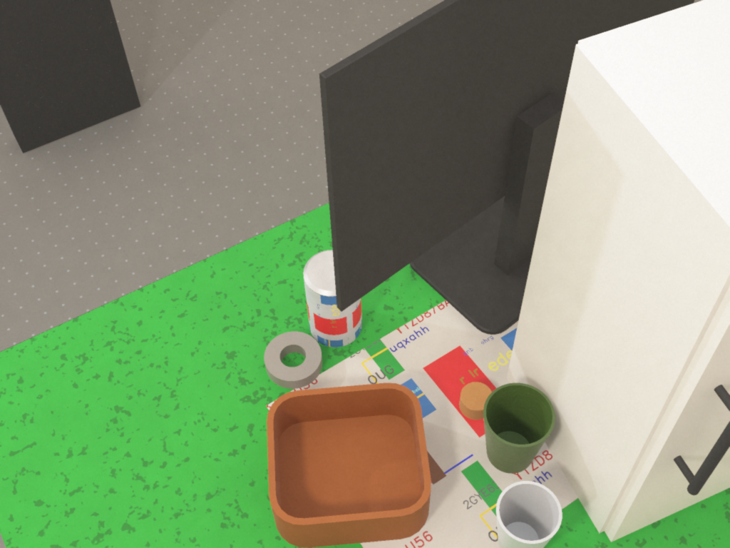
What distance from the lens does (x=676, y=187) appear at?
0.676m

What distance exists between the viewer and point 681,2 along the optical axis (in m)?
1.128

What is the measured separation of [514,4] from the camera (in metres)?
0.889

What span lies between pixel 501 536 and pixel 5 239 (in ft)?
4.814

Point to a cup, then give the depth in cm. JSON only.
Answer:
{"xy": [527, 515], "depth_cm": 104.0}

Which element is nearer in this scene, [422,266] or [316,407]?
[316,407]

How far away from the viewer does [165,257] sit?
2043mm

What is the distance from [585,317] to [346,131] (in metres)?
0.282

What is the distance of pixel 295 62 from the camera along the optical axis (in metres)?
2.389

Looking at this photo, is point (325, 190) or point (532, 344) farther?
point (325, 190)

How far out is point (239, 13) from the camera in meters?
2.503

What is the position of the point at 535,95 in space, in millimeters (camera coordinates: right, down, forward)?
(184, -193, 1031)

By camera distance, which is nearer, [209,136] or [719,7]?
[719,7]

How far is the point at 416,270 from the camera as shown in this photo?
1.249 metres

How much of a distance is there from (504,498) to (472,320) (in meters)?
0.271

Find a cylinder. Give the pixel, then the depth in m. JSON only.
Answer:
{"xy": [473, 399], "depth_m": 1.119}

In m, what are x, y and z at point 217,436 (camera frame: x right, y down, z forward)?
(-0.174, 0.191, 1.125)

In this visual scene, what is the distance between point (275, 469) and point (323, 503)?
7.7cm

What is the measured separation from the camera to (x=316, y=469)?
1095 millimetres
